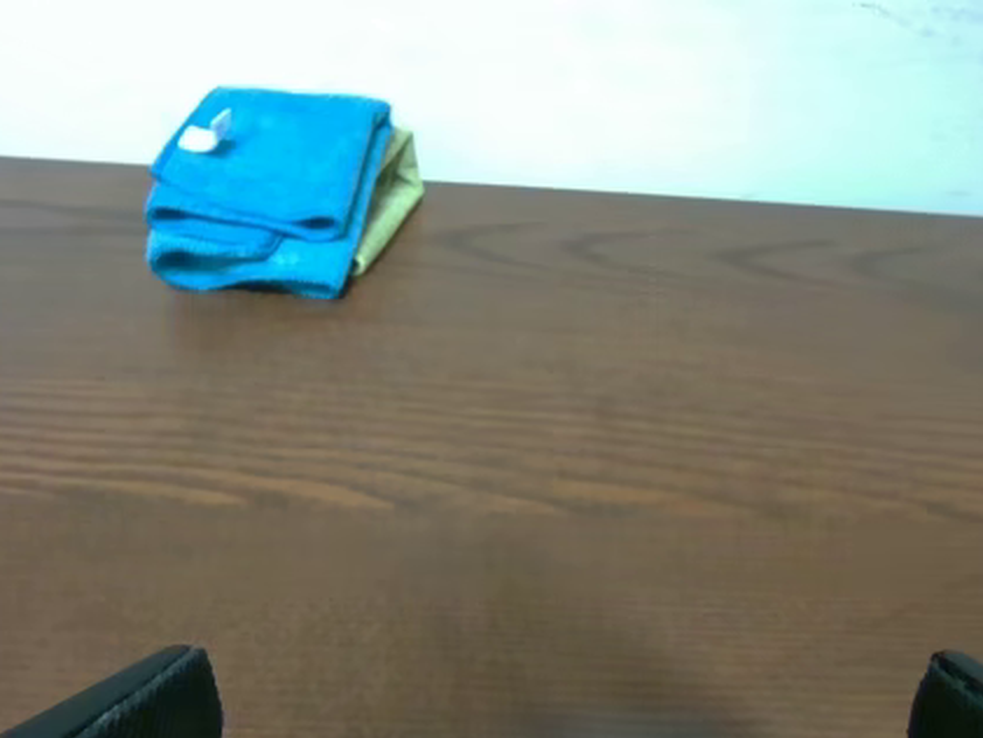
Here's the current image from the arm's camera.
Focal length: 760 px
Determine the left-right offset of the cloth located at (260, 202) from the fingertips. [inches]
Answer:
Close to 6.8 inches to the left.
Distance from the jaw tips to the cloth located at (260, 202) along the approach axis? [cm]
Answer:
37.5 centimetres forward.
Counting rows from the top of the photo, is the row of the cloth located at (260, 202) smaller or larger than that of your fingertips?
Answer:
The row number is smaller for the cloth located at (260, 202).
